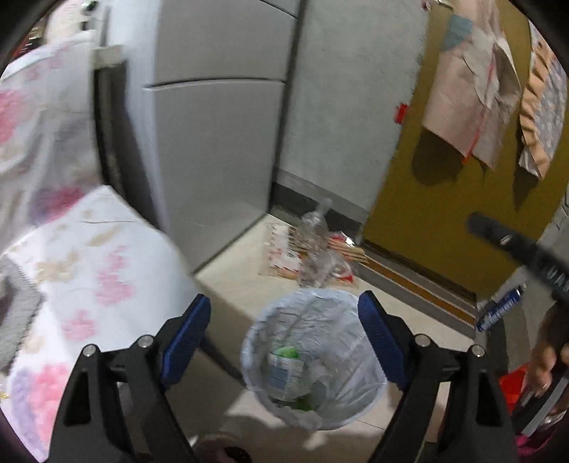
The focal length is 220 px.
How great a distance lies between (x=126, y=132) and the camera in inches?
16.27

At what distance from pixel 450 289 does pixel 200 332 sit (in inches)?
42.52

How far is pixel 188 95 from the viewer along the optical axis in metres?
0.37

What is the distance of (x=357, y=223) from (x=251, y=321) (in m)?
0.59

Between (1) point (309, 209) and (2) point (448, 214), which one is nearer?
(2) point (448, 214)

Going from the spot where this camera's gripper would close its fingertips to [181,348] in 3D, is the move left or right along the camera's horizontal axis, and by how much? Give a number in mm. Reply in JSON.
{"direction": "left", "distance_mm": 41}

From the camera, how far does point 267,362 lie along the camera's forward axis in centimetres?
43.9

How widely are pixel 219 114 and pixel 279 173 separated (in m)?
0.51

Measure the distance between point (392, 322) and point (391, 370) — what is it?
0.02 m

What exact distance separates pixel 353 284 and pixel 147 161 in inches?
31.19

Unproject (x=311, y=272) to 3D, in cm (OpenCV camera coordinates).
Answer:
(9.4, 11.1, 75.0)

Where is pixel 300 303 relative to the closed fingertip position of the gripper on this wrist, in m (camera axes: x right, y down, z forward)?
(0.032, 0.087, 0.281)

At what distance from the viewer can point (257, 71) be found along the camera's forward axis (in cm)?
50.0

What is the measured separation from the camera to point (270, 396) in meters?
0.42

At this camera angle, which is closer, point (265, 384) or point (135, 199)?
point (265, 384)

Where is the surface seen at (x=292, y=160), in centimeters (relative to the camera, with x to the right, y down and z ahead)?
(3.7, -34.3, 90.6)

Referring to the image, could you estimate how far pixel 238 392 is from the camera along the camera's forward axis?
475 mm

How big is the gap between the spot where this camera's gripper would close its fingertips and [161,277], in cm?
11.8

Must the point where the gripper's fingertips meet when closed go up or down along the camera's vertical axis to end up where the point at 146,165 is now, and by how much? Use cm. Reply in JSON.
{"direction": "up", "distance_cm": 22.0}

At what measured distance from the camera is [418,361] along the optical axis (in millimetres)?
60

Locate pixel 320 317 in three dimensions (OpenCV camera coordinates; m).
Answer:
(0.082, 0.171, 0.460)

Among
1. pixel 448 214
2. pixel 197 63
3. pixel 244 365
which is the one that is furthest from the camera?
pixel 448 214

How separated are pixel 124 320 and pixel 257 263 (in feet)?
2.24

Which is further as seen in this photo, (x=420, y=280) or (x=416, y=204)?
(x=420, y=280)

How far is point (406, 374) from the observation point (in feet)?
0.19

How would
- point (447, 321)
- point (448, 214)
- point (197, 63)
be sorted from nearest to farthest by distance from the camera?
point (197, 63) < point (448, 214) < point (447, 321)

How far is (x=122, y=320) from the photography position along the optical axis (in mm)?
133
